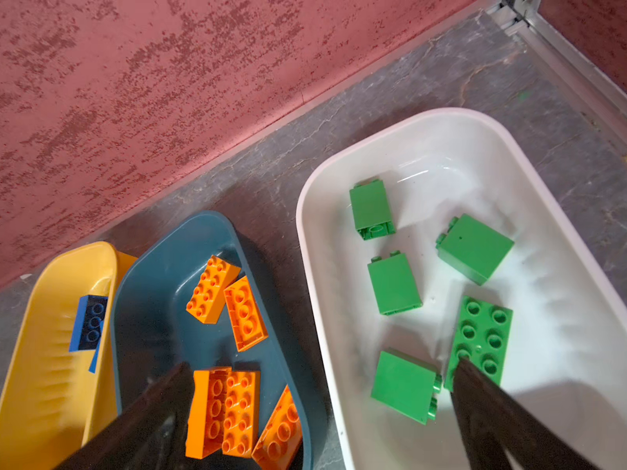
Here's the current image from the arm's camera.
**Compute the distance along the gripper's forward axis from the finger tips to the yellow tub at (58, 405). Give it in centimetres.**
Roughly 14.7 cm ahead of the tips.

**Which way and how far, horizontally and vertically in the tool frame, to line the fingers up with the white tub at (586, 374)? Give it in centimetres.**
The in-plane displacement from the gripper axis to the white tub at (586, 374) amounts to 17.2 cm right and 6.7 cm down.

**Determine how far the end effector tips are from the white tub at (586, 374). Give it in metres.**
0.191 m, roughly.

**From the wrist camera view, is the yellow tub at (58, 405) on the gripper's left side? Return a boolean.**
true

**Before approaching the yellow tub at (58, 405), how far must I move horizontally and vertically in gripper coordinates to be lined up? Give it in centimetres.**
Move the gripper 32.9 cm left and 25.3 cm down.

